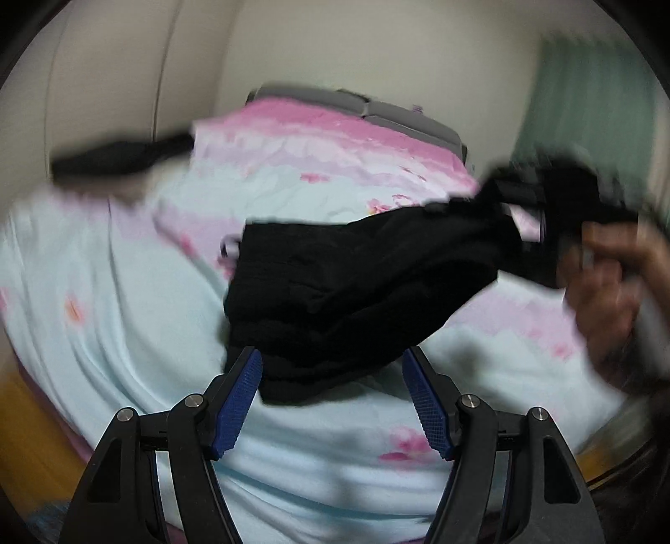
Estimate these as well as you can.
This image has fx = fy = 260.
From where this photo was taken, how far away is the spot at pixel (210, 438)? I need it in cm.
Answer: 6.0 centimeters
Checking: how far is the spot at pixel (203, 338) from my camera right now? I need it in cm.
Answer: 17.7 centimeters
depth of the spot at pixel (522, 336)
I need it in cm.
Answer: 31.4 centimeters
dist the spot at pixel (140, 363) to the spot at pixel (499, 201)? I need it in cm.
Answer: 30.0 centimeters
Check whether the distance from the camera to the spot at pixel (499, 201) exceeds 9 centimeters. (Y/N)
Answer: Y
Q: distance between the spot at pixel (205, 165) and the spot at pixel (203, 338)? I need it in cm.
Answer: 52.2 centimeters
